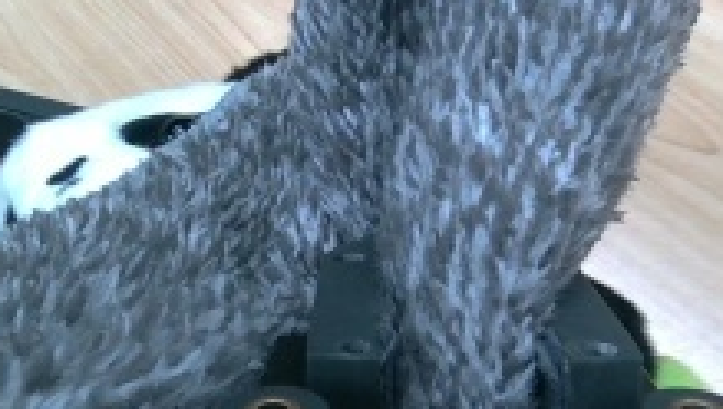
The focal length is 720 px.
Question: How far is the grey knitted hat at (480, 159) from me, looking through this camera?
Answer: 8.7 cm.

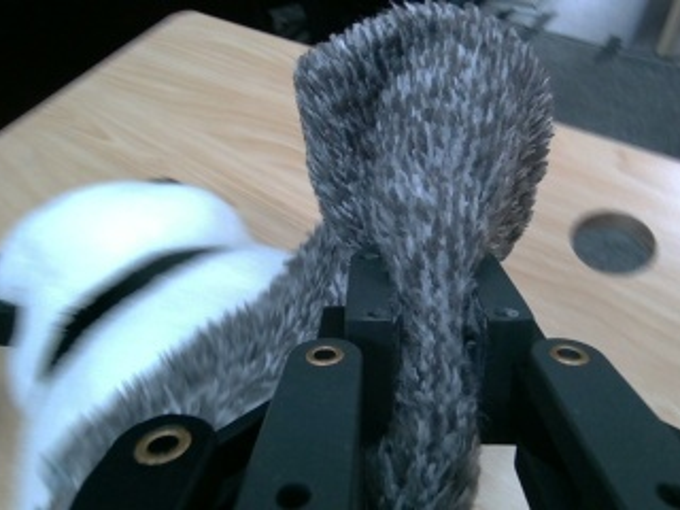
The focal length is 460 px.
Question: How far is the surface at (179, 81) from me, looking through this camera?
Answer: 48.5 cm.

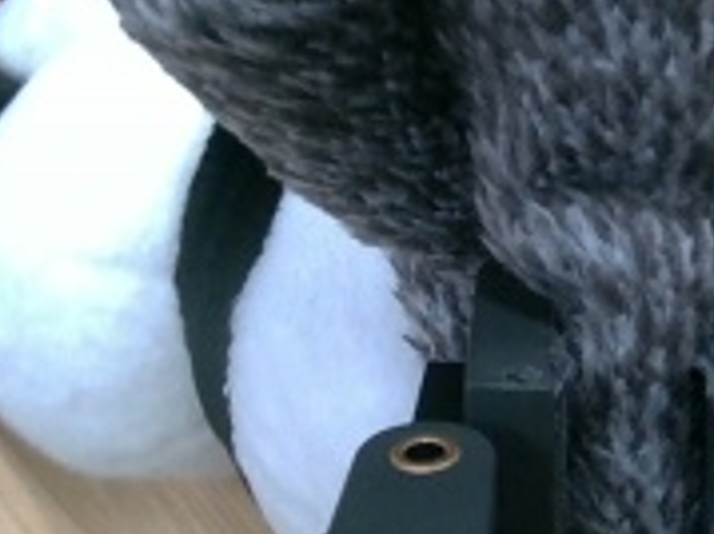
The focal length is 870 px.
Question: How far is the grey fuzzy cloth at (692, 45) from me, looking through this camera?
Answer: 7.6 cm.

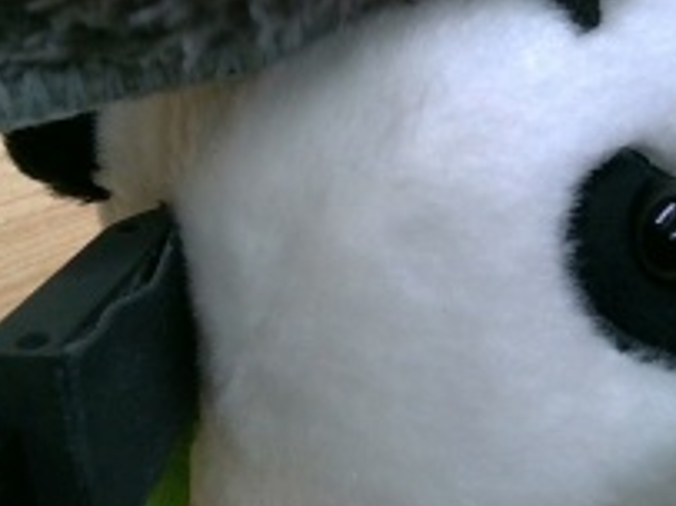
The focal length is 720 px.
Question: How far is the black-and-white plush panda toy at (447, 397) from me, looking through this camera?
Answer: 7.4 cm.

